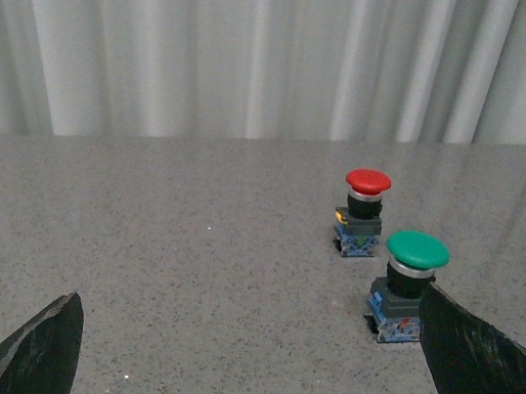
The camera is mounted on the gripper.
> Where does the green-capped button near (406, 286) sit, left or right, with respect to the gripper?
right
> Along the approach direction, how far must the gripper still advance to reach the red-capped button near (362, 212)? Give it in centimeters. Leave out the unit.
24
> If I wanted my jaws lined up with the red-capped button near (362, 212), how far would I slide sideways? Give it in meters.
right 0.13
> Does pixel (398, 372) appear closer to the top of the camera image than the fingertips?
no
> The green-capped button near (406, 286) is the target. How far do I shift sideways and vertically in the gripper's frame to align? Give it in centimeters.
right 13 and down 11
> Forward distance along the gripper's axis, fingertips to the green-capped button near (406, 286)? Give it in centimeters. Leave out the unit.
14
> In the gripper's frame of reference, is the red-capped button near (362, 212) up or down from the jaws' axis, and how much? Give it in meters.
down 0.11
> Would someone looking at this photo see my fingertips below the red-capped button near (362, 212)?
yes
